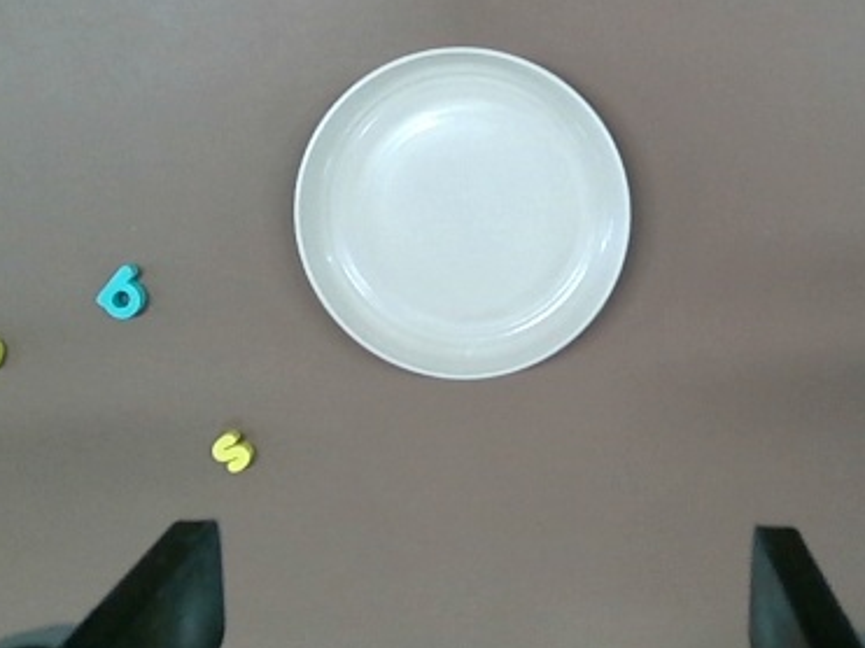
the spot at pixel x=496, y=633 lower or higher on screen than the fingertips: lower
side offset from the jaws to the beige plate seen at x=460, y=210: 4.2 cm to the left
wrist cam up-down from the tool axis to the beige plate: 1.9 cm up
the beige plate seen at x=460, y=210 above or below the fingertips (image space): above
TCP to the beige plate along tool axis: 39.4 cm
